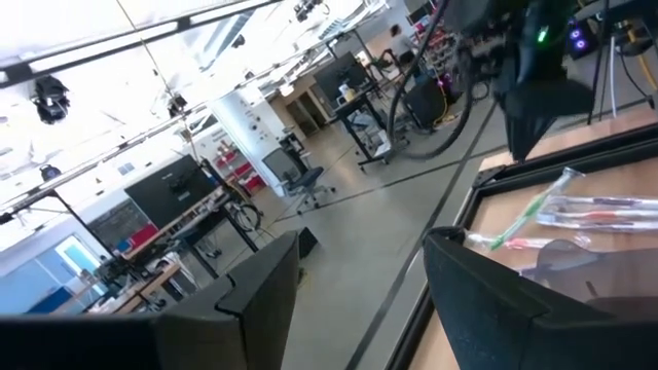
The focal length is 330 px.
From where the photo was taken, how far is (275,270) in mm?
79

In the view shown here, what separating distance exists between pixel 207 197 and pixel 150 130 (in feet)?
8.579

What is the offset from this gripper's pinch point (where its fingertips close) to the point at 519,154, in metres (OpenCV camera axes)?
(0.207, -0.058, 0.272)

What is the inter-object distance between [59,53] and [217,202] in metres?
1.986

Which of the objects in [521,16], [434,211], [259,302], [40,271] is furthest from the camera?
[40,271]

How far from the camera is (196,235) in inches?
114.95

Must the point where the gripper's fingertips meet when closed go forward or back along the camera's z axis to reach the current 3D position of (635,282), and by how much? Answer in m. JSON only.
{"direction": "forward", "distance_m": 0.241}

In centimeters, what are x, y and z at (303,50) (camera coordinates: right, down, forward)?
(-45.6, -222.2, 537.9)

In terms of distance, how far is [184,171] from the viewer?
9.700 ft

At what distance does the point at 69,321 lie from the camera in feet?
0.117

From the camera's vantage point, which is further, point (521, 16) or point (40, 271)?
point (40, 271)

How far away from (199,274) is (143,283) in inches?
30.61

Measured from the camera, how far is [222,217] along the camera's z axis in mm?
3126

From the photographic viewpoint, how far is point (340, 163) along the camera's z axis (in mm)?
5437

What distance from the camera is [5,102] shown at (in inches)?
127.25

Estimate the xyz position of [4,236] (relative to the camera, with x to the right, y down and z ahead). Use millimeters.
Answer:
(-3887, 581, 3918)

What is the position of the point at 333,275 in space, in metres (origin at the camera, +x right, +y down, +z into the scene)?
(0.014, 0.728, 2.756)

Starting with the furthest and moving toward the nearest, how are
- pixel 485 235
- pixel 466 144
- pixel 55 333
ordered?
pixel 466 144 > pixel 485 235 > pixel 55 333

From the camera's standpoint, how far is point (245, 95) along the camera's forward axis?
5.338 m

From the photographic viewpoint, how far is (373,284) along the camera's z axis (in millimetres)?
2314

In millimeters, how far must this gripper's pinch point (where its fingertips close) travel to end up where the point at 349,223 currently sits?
3425

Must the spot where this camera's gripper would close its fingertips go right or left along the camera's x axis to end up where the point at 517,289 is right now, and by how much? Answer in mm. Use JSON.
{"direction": "right", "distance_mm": 28}

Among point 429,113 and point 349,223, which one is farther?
point 429,113

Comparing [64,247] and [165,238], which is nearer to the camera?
[165,238]

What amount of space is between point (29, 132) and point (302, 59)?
12.119ft

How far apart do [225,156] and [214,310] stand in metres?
5.517

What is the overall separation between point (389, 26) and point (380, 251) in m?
3.711
